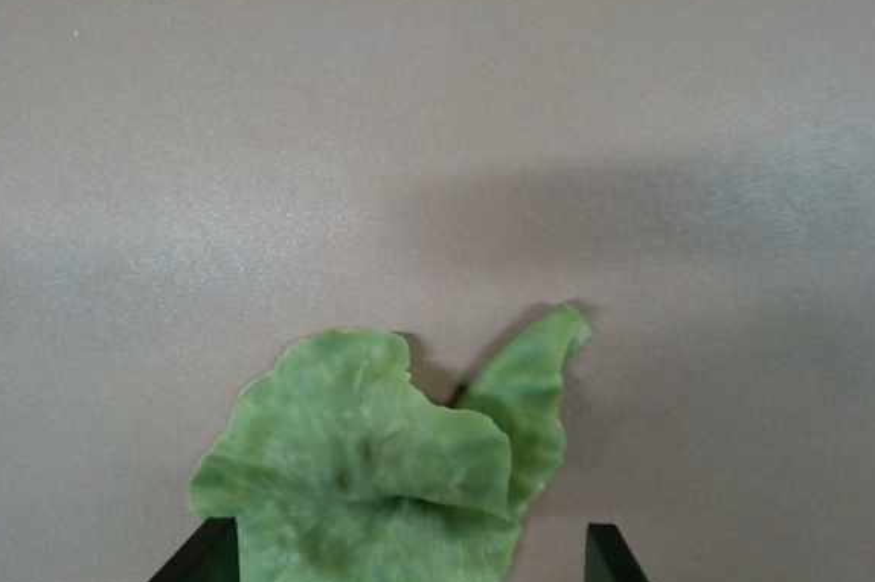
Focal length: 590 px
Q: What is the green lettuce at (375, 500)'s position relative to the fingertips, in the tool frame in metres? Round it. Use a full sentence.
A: For the jaws to reach the green lettuce at (375, 500), they need to travel 0.01 m to the left, 0.00 m up and 0.03 m forward.
